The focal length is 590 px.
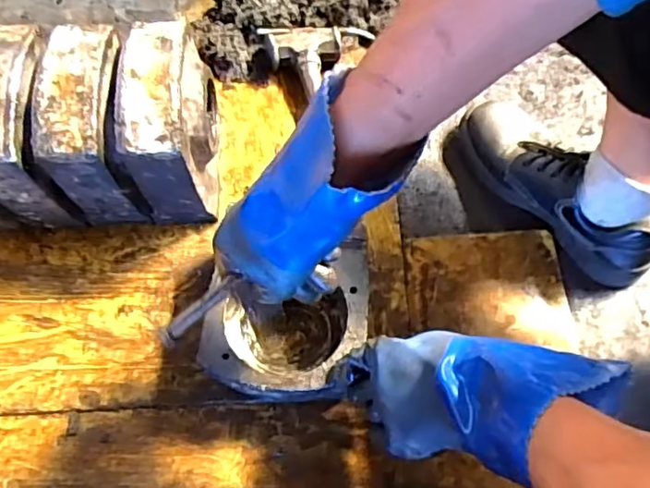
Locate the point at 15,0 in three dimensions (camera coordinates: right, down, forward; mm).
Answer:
(-459, -361, 880)

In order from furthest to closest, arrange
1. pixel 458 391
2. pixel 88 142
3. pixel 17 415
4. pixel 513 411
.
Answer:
pixel 17 415 > pixel 88 142 > pixel 458 391 > pixel 513 411

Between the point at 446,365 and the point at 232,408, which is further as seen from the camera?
the point at 232,408

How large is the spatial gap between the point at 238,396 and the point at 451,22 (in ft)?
1.538

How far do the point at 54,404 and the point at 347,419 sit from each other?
315mm

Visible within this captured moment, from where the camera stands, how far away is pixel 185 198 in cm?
66.0

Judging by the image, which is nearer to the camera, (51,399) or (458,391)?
(458,391)

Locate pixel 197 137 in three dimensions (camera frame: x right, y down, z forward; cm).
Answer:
(-13.1, -10.9, 60.6)

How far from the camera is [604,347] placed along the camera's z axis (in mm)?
668

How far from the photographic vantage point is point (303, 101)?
2.601 feet

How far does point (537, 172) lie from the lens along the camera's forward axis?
66.5cm

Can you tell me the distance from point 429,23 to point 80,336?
53.7 centimetres

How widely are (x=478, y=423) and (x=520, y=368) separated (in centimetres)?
5.0

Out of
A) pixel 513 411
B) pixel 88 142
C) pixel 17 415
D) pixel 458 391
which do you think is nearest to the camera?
pixel 513 411

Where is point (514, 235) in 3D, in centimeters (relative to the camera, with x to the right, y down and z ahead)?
(22.8, -1.1, 71.2)

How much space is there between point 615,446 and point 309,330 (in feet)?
1.299

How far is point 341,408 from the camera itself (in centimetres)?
63.9

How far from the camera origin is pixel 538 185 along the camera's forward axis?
663 mm

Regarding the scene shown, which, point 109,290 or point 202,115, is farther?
point 109,290

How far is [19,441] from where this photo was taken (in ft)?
2.048

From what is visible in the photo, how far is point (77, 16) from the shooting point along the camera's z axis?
2.792 feet

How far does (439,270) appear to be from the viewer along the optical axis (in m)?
0.699

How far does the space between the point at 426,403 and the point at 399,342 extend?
54 millimetres
